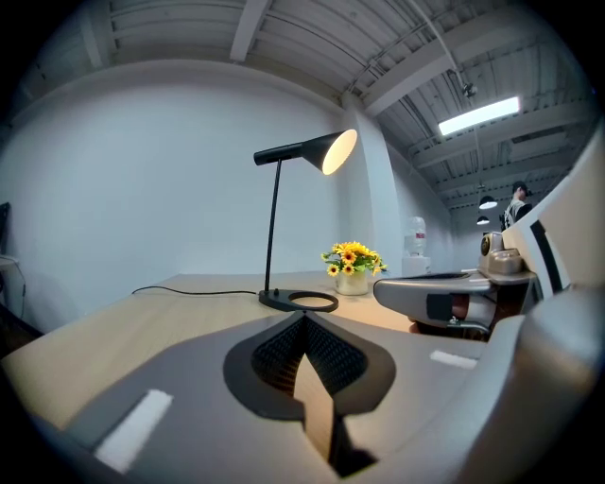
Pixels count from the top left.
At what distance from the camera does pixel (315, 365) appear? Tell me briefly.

The estimated depth of pixel (315, 365) from the camera is 8.3 cm.

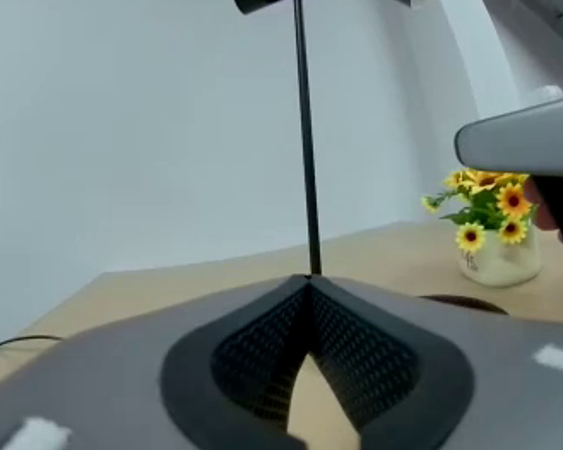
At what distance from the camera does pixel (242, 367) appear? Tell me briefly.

The estimated depth of pixel (242, 367) from the camera is 7.2 cm.

